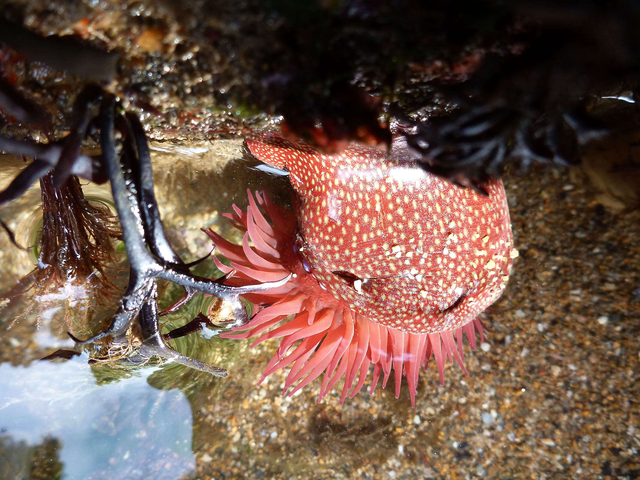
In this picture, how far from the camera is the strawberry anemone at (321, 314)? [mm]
approximately 93 millimeters
